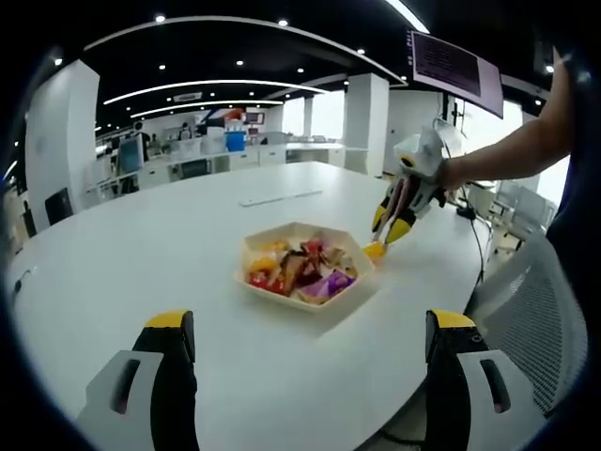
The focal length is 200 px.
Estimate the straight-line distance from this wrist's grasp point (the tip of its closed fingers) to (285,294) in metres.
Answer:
0.13

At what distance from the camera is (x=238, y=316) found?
8.91 inches

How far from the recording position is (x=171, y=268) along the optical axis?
29.2cm

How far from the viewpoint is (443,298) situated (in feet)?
0.83

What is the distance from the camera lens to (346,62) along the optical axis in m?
3.32

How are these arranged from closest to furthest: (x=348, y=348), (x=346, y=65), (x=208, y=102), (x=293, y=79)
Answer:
1. (x=348, y=348)
2. (x=346, y=65)
3. (x=293, y=79)
4. (x=208, y=102)

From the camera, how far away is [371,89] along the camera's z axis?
335.0 cm

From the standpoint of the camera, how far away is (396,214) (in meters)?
0.31

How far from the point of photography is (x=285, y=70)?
13.096 ft

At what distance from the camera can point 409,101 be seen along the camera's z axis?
3.79 m

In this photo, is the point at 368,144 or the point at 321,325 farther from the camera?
the point at 368,144

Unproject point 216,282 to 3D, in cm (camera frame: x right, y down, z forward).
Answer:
(-14.3, 8.4, 27.8)

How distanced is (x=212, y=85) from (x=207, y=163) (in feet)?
11.65

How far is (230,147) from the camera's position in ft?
7.53

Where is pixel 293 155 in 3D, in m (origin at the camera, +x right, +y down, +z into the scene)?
(-0.279, -1.377, 3.576)

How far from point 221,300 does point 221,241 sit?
0.550 ft

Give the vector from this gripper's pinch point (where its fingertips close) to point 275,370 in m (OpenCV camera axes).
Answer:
(-0.031, 0.096, 0.040)

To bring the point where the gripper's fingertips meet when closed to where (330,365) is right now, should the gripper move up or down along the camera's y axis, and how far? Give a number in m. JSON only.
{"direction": "down", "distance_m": 0.094}

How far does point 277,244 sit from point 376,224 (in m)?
0.18

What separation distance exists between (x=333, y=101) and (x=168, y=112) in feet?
18.25

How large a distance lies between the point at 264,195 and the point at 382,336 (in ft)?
1.86

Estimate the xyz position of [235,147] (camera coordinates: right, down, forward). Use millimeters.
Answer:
(-947, -1056, 2306)

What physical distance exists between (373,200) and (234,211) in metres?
0.46

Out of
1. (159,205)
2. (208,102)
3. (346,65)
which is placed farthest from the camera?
(208,102)

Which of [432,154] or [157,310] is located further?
[432,154]

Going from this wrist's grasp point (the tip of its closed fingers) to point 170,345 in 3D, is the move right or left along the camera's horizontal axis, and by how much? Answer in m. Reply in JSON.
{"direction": "left", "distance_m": 0.055}

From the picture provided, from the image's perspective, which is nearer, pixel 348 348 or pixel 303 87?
pixel 348 348
